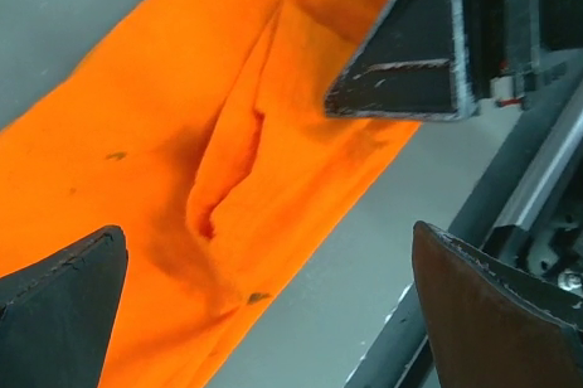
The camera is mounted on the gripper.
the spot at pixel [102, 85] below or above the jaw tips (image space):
above
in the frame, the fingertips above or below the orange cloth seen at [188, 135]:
below
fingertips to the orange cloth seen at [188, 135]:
10.8 cm
